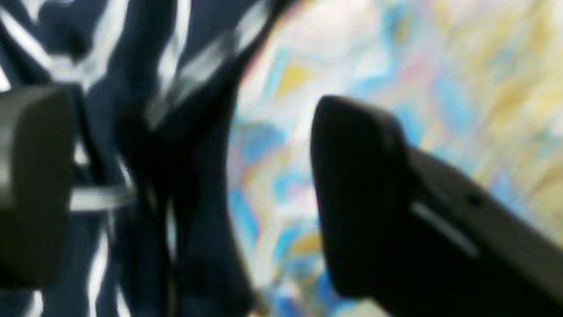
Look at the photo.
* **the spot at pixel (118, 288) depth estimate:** 0.169 metres
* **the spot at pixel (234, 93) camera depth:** 0.166 metres
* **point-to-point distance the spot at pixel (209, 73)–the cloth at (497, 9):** 0.093 metres
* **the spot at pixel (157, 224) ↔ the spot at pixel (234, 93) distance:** 0.054 metres
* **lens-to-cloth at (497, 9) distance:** 0.167 metres
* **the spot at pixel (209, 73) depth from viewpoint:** 0.161 metres
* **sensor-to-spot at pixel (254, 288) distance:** 0.174 metres
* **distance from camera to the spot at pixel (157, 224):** 0.169 metres
